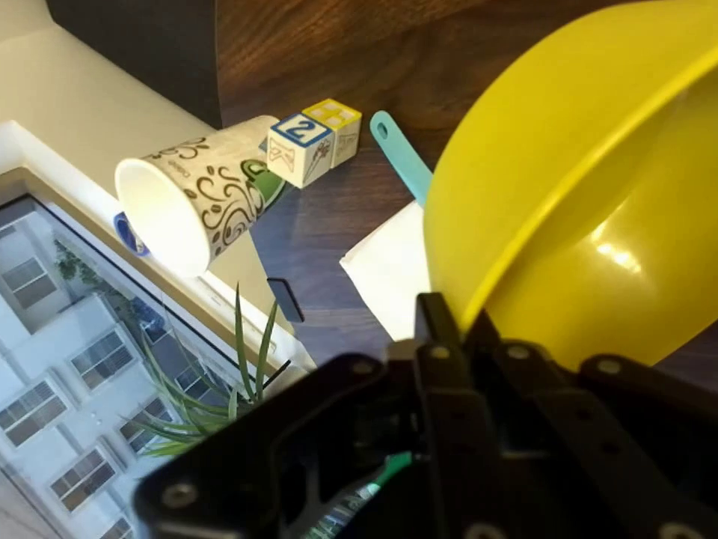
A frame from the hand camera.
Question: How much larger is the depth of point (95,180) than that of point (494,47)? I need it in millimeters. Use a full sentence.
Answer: The extra depth of point (95,180) over point (494,47) is 807 millimeters.

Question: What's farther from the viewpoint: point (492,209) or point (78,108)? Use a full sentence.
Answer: Between point (492,209) and point (78,108), the object deeper in the scene is point (78,108).

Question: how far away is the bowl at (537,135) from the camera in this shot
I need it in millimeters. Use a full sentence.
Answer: Judging by eye, the bowl at (537,135) is 130 millimeters from the camera.

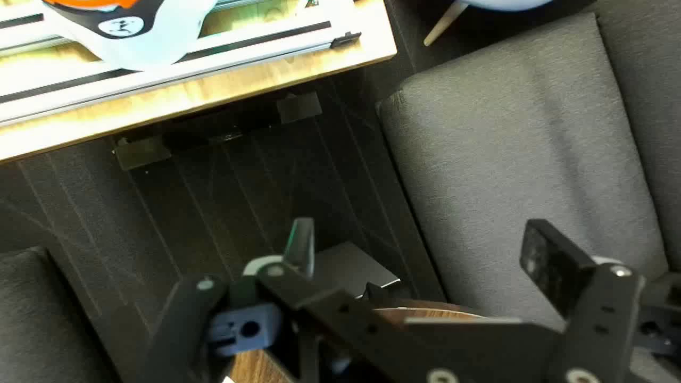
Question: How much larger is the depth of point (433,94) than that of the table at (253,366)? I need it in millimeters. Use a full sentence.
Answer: The extra depth of point (433,94) over the table at (253,366) is 519 millimeters.

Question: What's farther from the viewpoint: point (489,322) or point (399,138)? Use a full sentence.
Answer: Between point (489,322) and point (399,138), the object deeper in the scene is point (399,138).

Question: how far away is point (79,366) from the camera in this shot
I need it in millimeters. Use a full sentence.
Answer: Judging by eye, point (79,366) is 1039 millimeters from the camera.

